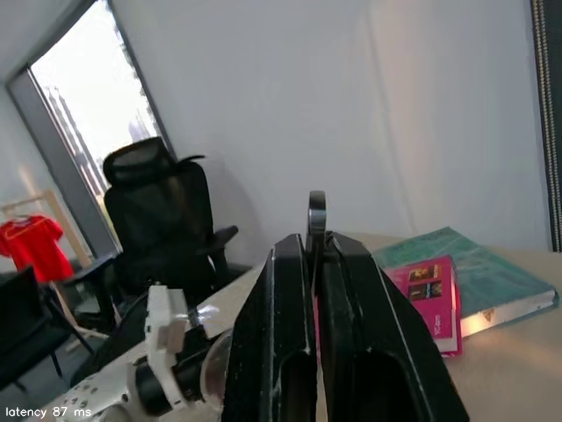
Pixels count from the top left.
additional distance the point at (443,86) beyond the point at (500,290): 310 mm
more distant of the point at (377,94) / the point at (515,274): the point at (377,94)
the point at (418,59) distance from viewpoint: 772 mm
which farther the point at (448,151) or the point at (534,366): the point at (448,151)
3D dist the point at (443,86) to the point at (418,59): 84 mm
